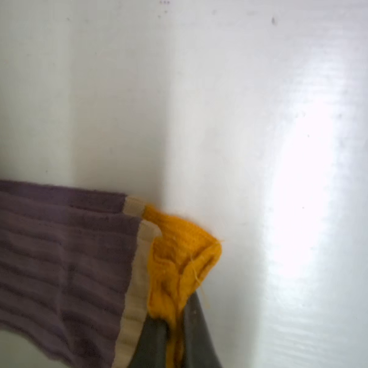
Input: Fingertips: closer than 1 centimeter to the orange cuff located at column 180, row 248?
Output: no
